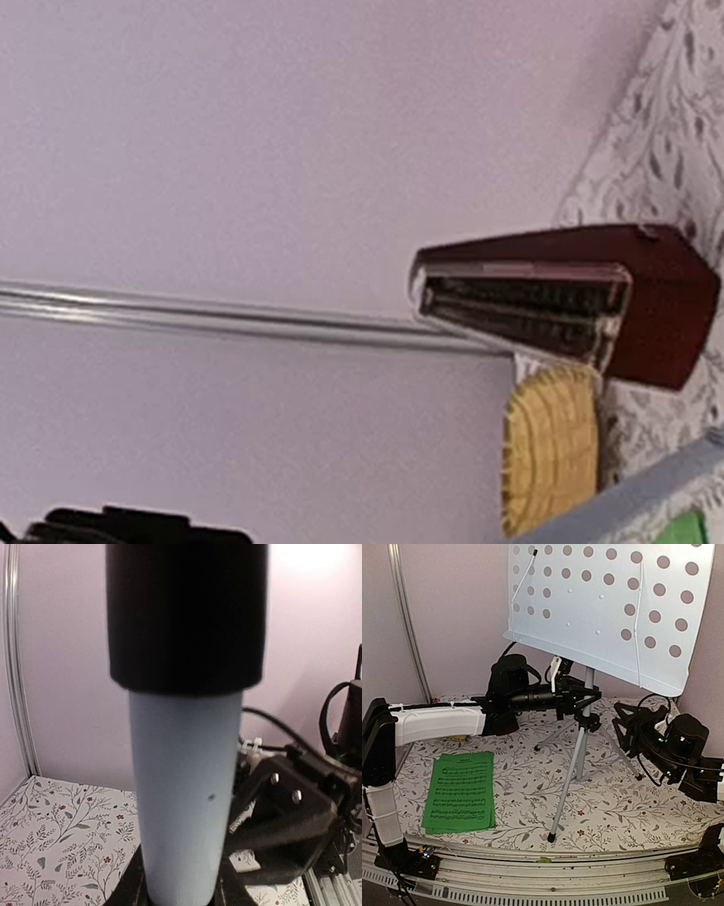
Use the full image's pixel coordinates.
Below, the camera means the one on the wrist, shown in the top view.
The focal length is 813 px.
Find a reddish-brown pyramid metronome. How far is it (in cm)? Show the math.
Position in the image: (567, 304)
Endpoints: (550, 357), (575, 228)
Span in pixels = sqrt((575 - 550)^2 + (357 - 228)^2) = 131 px
Physical span: about 8.6 cm
Depth = focal length * physical span / span in pixels = 813 * 8.6 / 131 = 53.4 cm
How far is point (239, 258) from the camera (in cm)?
91.5
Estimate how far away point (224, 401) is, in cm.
91.6
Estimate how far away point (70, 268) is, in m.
0.942
